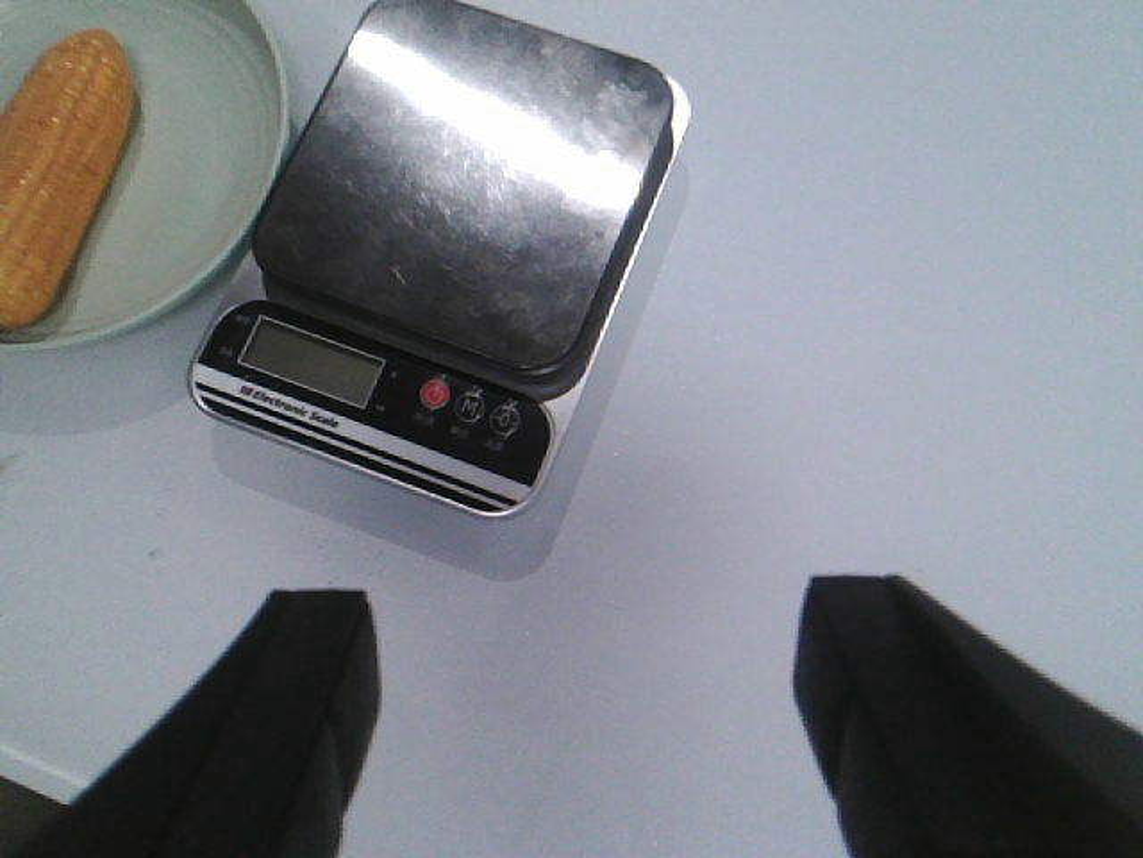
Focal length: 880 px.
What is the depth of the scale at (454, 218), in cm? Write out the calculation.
True size ≈ 14.2 cm
Edge pixels: (278, 179), (610, 311)
Size in the image = √((610 - 278)² + (311 - 179)²) = 357 px
Distance = focal length × true size / size in the image = 880 × 14.2 / 357 = 35.0 cm
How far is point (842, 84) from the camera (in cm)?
40.8
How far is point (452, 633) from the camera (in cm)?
33.7
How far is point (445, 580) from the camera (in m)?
0.343
